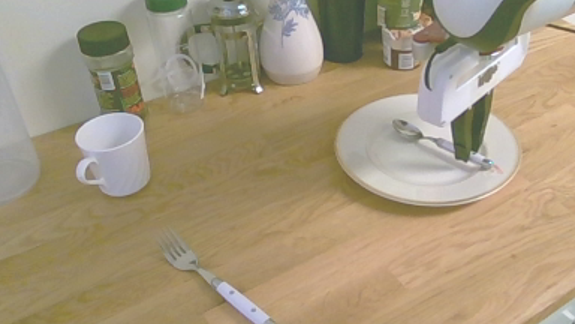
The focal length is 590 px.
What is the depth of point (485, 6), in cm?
50.2
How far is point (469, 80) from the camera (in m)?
0.687
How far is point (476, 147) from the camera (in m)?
0.794
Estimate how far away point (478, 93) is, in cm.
71.6
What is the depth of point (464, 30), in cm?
52.8
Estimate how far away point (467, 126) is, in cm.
74.5
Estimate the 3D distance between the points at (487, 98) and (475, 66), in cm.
7.9
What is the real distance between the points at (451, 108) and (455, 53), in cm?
6.3
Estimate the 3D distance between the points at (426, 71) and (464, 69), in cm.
5.6
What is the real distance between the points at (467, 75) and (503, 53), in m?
0.078
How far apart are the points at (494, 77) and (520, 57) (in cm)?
6.2
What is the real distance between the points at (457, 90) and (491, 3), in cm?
18.5
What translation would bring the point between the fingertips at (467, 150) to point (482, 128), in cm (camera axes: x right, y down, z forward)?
1.6, -3.0, -1.9
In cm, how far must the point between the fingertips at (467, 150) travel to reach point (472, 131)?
4.7
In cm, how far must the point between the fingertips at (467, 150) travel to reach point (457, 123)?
6.0
